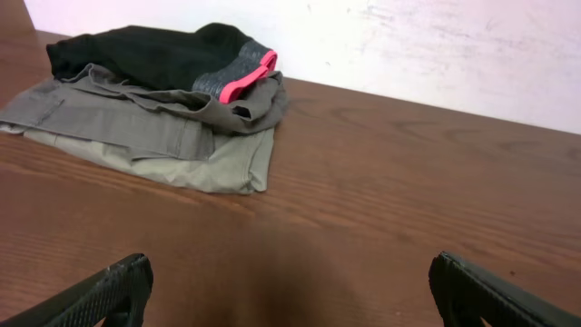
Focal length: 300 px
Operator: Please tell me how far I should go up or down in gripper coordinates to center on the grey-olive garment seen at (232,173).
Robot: It's 7.7 cm down.
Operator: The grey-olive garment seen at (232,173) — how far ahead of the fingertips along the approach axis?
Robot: It's 21.1 cm.
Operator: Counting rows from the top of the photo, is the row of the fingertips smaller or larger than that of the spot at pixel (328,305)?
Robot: The row number is smaller for the fingertips.
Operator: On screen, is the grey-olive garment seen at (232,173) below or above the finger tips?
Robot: In the shot, the grey-olive garment seen at (232,173) is above the finger tips.
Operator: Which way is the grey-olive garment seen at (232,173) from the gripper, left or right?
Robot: Left, no doubt.
